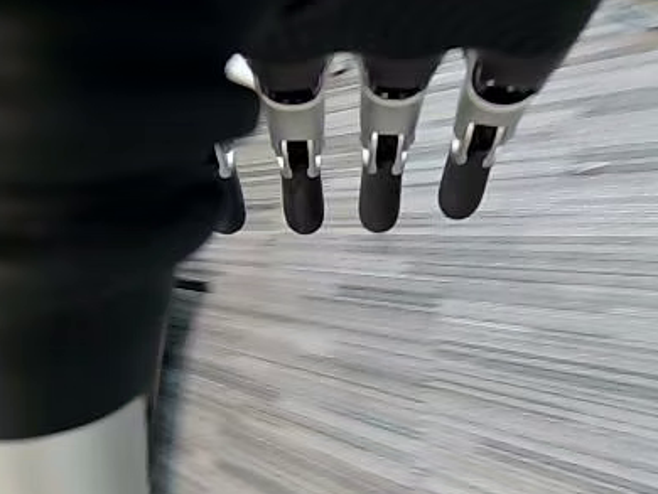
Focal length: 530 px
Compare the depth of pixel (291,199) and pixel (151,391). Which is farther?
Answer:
pixel (291,199)
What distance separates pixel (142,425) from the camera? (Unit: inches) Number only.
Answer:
2.9
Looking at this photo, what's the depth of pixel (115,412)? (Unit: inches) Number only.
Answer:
2.5
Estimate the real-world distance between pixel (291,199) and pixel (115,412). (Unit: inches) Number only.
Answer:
4.7
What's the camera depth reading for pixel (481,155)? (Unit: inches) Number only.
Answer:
6.4
